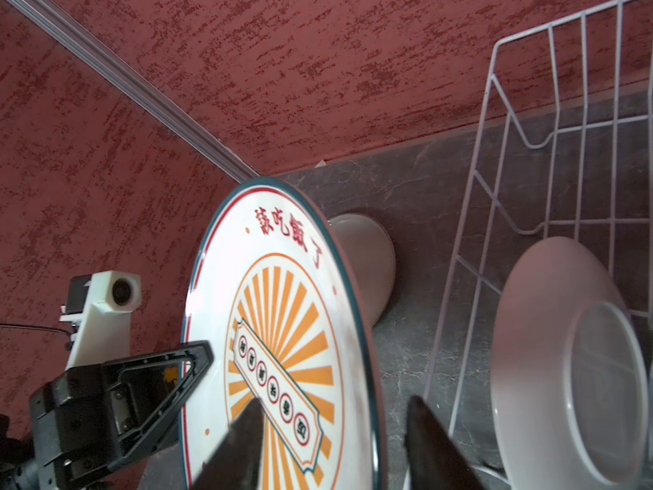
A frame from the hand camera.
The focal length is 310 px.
Seen from the camera, the point at x=39, y=335 lies at a depth of 20.1 inches.
Seen from the camera, of the point at x=281, y=378 and the point at x=438, y=456 the further one is the point at x=281, y=378.
Between the point at x=326, y=297 and the point at x=24, y=354, the one closer to the camera is the point at x=326, y=297.
A straight line from the point at x=135, y=302 to the point at x=326, y=297 would be 8.9 inches long.
